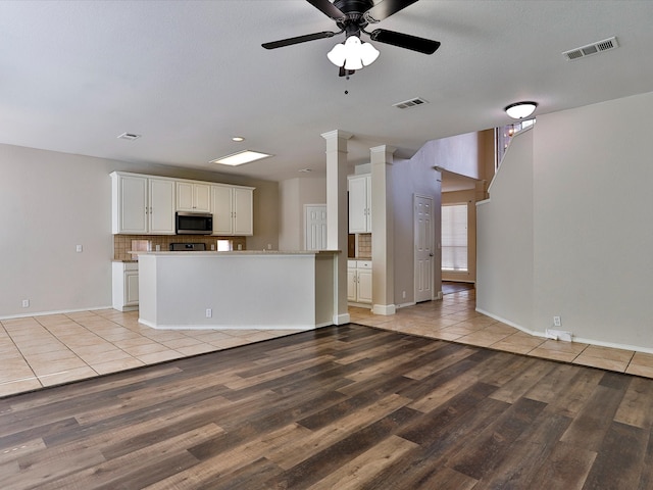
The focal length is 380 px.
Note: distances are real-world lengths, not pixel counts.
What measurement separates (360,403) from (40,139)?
5.77m

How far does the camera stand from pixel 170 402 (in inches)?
108

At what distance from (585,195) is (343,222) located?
9.43 feet

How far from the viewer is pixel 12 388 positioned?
2.99m

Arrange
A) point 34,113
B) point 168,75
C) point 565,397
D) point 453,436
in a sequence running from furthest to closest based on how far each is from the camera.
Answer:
point 34,113 → point 168,75 → point 565,397 → point 453,436

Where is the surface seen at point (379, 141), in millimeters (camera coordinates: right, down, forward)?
(787, -1551, 5621)

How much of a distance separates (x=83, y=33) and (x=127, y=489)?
2.92 metres

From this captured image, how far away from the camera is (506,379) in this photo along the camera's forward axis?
3.17 metres

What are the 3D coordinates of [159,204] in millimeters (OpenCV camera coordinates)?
(-3064, -740, 6895)

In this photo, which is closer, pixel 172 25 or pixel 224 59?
pixel 172 25

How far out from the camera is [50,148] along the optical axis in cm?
591

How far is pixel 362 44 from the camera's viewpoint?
2.46m

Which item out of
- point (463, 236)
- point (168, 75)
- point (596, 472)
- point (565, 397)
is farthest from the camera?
point (463, 236)

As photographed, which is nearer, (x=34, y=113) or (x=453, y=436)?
(x=453, y=436)

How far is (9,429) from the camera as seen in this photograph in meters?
2.35

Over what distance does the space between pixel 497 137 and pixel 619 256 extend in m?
6.57

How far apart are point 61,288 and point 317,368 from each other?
508cm

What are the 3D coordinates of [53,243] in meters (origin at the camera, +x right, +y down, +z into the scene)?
(-4.44, -0.02, 6.11)

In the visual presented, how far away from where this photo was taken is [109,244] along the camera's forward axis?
668 cm

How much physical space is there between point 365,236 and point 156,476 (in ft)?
18.6

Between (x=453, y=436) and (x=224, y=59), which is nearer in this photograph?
(x=453, y=436)

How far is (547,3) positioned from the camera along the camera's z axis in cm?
238

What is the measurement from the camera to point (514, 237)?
4969 mm
